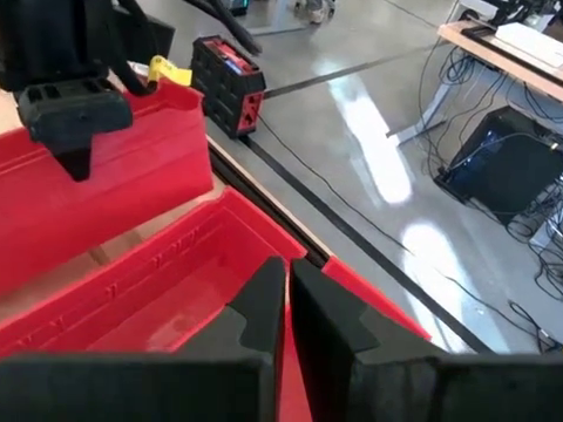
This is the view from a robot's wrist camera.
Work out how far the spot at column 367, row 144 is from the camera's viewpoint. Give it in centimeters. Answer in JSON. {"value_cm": 251.4}
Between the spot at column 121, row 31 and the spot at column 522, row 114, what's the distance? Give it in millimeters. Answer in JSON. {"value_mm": 2532}
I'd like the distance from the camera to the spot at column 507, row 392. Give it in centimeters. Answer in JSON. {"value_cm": 3.7}
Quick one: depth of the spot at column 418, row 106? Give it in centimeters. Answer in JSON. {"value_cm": 305.8}
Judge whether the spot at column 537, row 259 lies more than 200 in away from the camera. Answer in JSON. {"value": false}
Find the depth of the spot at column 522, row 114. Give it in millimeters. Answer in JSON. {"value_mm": 2271}
